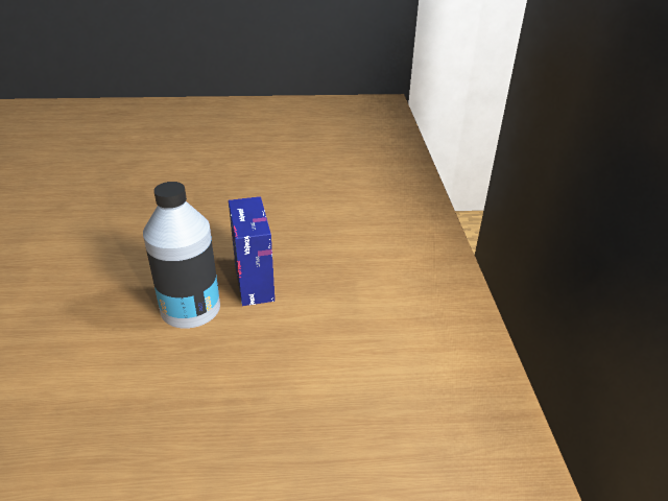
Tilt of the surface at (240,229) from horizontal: 1°
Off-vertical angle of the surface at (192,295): 0°
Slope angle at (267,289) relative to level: 90°
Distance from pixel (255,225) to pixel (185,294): 0.104 m
